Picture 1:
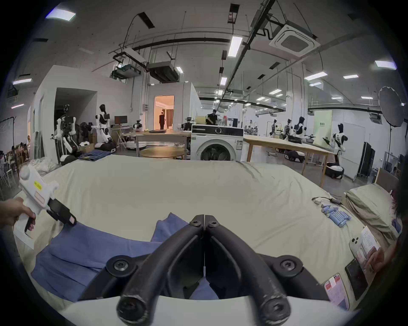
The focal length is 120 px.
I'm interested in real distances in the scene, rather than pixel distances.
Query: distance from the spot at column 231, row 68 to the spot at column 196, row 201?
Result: 9.03 meters.
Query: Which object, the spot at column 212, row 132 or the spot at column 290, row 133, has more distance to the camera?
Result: The spot at column 290, row 133.
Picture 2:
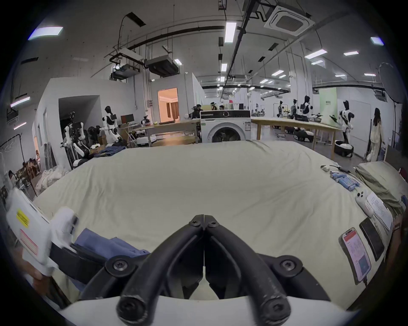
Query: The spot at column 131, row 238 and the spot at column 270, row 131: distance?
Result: 5.81 meters.
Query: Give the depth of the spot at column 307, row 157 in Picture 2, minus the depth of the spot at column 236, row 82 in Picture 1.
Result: -6.96 meters.
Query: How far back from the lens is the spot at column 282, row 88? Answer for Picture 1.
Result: 5.61 meters.
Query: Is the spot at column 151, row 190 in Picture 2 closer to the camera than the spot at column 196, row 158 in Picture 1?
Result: Yep.
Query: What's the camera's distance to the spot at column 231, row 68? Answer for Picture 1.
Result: 6.37 meters.
